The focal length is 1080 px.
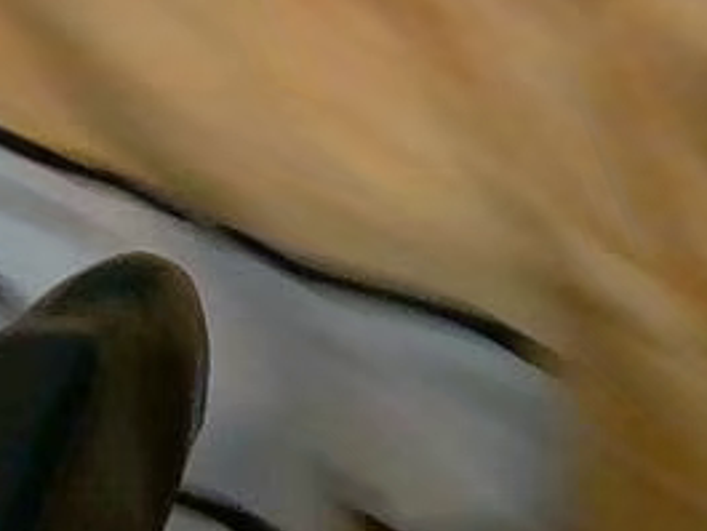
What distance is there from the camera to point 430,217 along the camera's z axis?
0.26 metres

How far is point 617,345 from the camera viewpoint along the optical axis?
0.27m

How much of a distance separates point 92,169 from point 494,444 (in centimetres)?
11.7

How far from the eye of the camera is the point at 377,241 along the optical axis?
25.2 centimetres

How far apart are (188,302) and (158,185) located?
15.8 cm

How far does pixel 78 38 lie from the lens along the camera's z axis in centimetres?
27.2

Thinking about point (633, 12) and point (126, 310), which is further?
point (633, 12)

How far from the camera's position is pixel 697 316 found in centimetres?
27.9

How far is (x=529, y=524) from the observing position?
0.853 feet

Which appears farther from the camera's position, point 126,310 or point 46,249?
point 46,249

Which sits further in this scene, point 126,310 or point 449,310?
point 449,310

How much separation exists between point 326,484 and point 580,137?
11.1 cm

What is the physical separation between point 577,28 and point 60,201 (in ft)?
0.48

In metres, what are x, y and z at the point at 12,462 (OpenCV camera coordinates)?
(-0.021, 0.012, 0.068)

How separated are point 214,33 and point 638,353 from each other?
0.441ft

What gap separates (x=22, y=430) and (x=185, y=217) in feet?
0.62

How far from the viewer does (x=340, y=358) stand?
10.02 inches

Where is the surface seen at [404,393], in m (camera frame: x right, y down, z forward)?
(0.012, 0.030, 0.255)

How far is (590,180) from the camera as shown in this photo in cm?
27.9

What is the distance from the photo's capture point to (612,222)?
0.28 metres

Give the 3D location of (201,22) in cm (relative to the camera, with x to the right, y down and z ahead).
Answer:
(-3.9, -6.2, 27.5)
